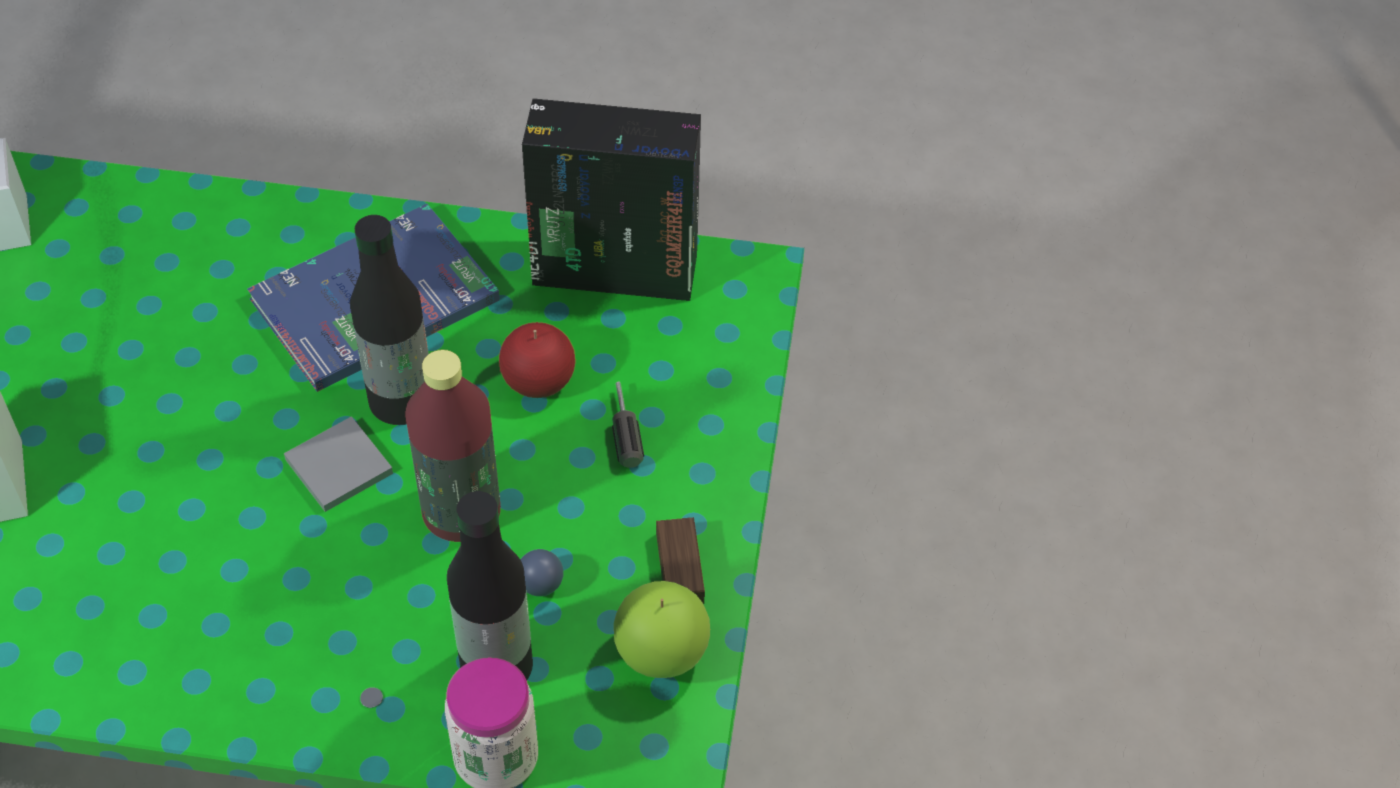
Is the jar at pixel 491,724 at a shallower depth than the point at 694,150?
1: Yes
2: No
-> 1
Is the point at 703,211 nearer to the camera than the box at pixel 612,198, or the other way round?
1: the box at pixel 612,198
2: the point at 703,211
-> 1
Going by depth from the camera, is the point at 1006,394 the nearer one relative to the book at pixel 329,281?
1: Yes
2: No
-> 2
How far back from the lens is the point at 882,20?
1: 2.08 metres
2: 3.15 metres
-> 2
Check whether the distance from the camera to the screwdriver at pixel 627,435 is below 0.78 metres.
1: No
2: Yes
-> 1
From the camera, how far is the point at 453,258?
1: 3.37 metres
2: 1.03 metres
3: 1.86 metres
-> 3
Which is nearest the camera out of the point at 1022,60 and the point at 494,301?
1: the point at 494,301
2: the point at 1022,60
-> 1
